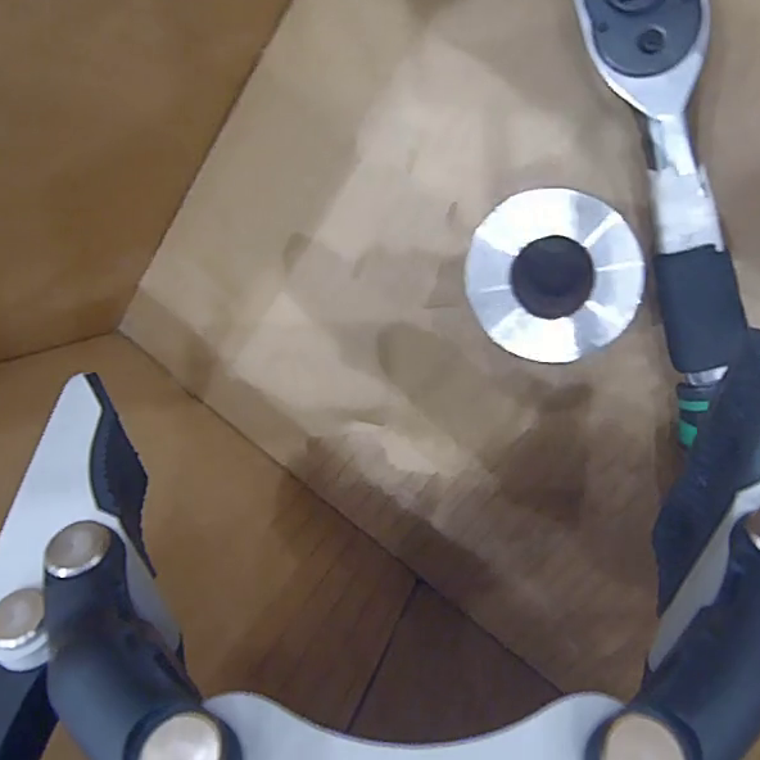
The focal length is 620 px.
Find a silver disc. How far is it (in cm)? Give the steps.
Pixel: (611, 233)
Edge pixels: (515, 196), (592, 351)
Span in pixels = √((592 - 515)² + (351 - 196)²) = 173 px
Actual span ≈ 4.3 cm
Depth = focal length × actual span / span in pixels = 620 × 4.3 / 173 = 15.4 cm
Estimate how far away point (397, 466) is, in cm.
20.9
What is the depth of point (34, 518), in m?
0.088
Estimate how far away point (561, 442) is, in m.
0.195
